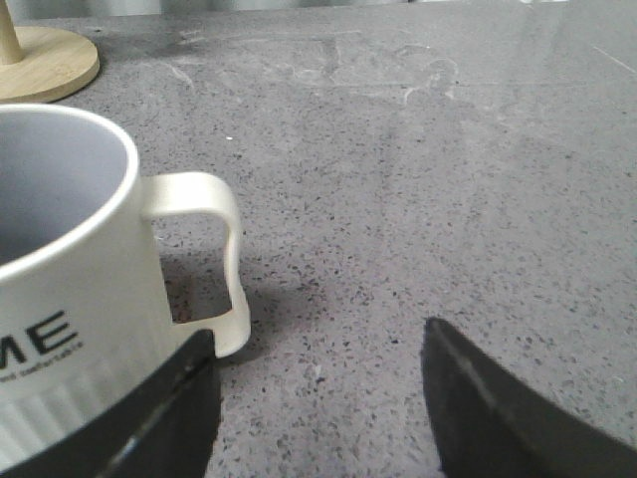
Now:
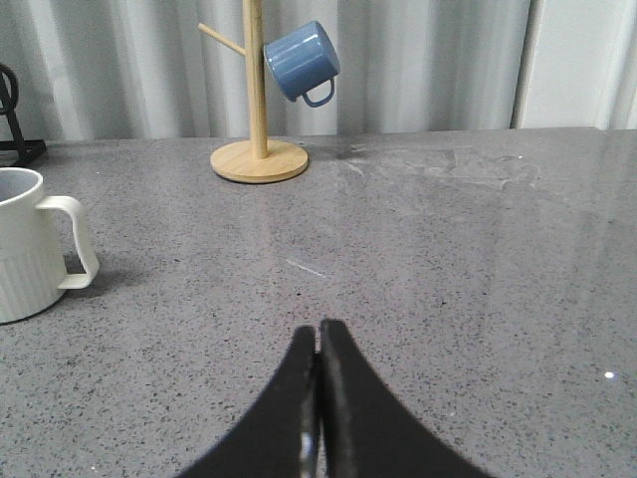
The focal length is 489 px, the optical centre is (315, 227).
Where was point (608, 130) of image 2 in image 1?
[534, 4]
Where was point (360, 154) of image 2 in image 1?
[193, 48]
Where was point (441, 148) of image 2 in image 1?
[317, 36]
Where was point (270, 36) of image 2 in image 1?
out of view
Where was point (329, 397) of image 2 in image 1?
on the gripper
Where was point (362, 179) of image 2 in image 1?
[191, 95]
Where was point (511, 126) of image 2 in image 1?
[409, 1]
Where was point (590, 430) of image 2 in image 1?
out of view
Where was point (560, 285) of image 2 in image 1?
[520, 302]
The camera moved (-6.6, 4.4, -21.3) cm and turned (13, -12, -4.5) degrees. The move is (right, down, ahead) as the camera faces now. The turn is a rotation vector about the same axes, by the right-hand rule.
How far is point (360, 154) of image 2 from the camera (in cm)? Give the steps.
In image 1: (193, 48)
Lens distortion: small
Corrected for the turn = (193, 48) rotated by (-13, 12, 4.5) degrees = (311, 165)
Parallax in x = 311 − 360 = -49 px
Pixels from centre = 311 − 315 = -4 px
Depth = (focal length × move right − pixels from centre × move ahead) ÷ parallax = (489 × (-6.6) − (-4) × (-21.3)) ÷ (-49) = (-3227.4 − 85.2) ÷ (-49) = -3312.6 ÷ (-49) = 67.6 cm
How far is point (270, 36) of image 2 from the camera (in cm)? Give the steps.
In image 1: out of view, so can't triangulate
Estimated depth ≈ 71.1 cm
